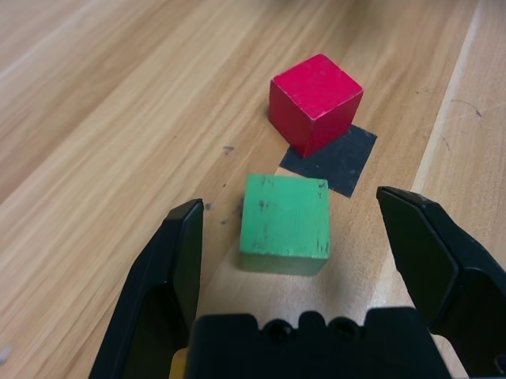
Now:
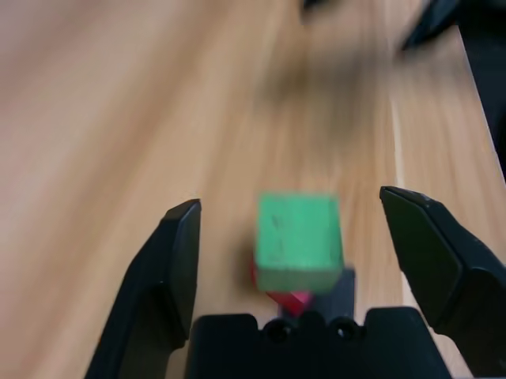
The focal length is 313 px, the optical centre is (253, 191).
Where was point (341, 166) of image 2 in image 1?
[394, 52]
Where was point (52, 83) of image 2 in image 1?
out of view
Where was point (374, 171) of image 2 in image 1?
[429, 65]
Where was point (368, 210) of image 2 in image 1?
[409, 98]
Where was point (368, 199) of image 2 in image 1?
[413, 88]
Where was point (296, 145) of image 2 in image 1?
[352, 25]
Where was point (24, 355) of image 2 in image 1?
[50, 136]
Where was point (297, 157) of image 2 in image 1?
[349, 36]
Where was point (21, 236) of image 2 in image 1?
[68, 47]
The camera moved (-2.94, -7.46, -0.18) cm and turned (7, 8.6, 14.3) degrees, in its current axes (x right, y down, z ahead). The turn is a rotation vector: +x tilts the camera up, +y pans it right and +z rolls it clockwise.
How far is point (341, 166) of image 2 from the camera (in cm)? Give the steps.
In image 1: (394, 52)
Lens distortion: small
Without the rotation = (394, 52) rotated by (-7, -8.6, -14.3) degrees = (306, 79)
Disparity in y = 79 - 166 = -87 px
Pixels from centre = 79 - 191 = -112 px
Depth = (focal length * move down - pixels from centre * move ahead) / disparity = (313 * (-7.46) - (-112) * (-0.18)) / (-87) = (-2334.98 - 20.16) / (-87) = -2355.14 / (-87) = 27.1 cm
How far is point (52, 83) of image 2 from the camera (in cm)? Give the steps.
In image 1: out of view, so can't triangulate
Depth by eye ~ 31.7 cm
